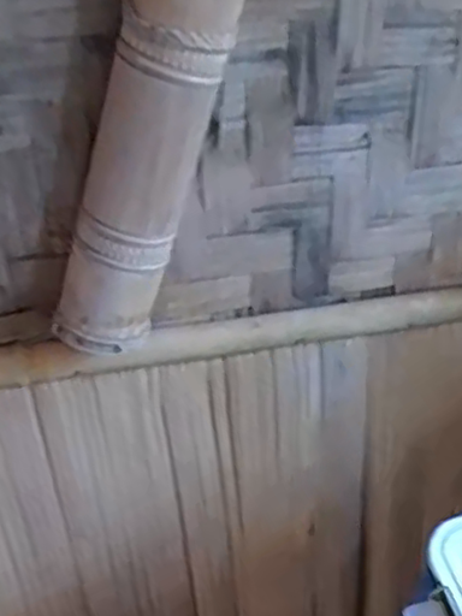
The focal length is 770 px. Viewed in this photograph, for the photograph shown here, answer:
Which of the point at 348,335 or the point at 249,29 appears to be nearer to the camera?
the point at 249,29

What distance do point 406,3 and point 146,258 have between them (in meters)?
0.30

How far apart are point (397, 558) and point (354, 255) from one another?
0.38 metres

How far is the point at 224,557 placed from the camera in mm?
865

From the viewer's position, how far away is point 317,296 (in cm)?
77.8

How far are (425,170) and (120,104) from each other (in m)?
0.30

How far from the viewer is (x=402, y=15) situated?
0.65 metres

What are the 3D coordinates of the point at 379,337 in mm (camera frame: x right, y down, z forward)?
(157, 32, 797)

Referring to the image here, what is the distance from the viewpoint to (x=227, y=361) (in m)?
0.78

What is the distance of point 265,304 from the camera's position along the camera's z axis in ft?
2.53

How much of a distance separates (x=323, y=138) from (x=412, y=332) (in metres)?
0.23

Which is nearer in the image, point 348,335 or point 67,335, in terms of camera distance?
point 67,335

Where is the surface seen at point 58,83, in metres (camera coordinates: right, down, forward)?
(-0.130, -0.171, 0.634)

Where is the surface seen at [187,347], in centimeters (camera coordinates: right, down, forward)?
(-4.1, 4.0, 75.9)

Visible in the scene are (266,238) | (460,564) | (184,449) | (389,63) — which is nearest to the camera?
(460,564)

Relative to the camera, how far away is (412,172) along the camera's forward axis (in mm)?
730

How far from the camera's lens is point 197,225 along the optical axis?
0.70 metres

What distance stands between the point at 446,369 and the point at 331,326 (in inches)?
6.03

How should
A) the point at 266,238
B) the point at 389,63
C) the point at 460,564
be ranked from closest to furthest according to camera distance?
the point at 460,564
the point at 389,63
the point at 266,238

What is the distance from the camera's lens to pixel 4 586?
822 mm

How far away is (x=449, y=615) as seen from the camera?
0.57 meters

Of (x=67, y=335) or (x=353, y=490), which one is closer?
(x=67, y=335)

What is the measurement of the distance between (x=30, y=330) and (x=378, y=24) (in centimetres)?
41.0
